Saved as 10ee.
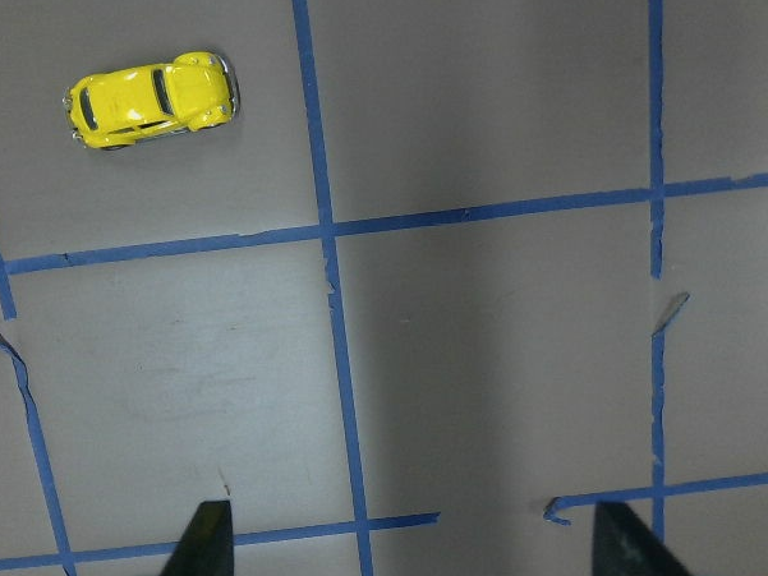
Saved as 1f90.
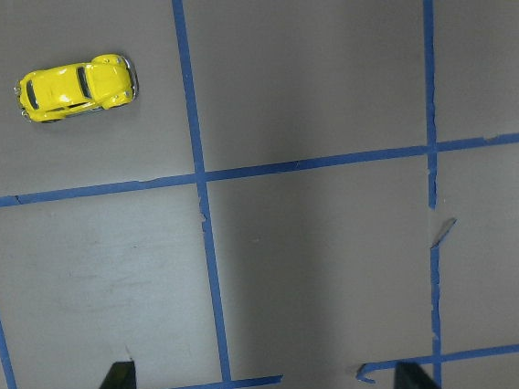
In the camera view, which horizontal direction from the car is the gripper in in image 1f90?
right

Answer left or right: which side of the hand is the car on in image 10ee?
left

